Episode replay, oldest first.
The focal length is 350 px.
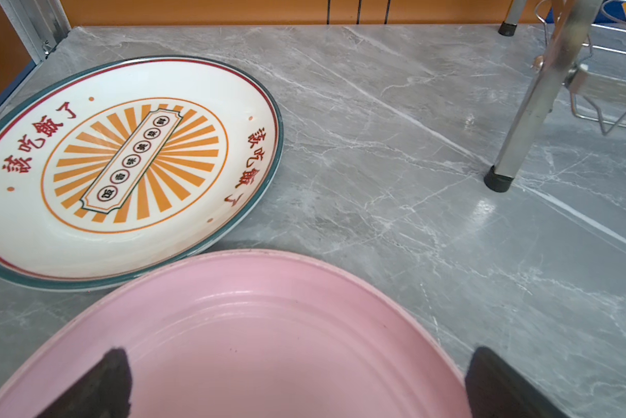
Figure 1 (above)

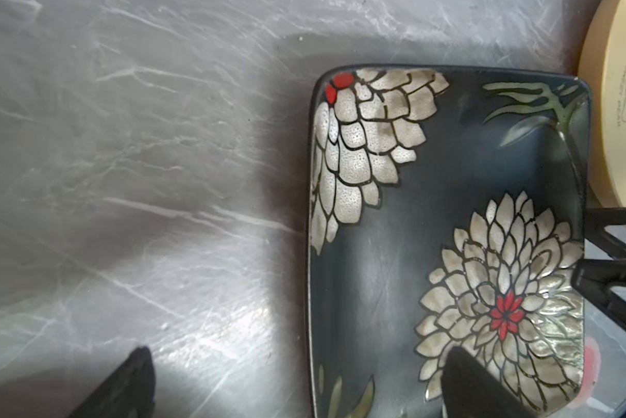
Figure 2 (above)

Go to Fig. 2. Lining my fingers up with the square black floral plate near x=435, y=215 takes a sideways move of 7 centimeters right.
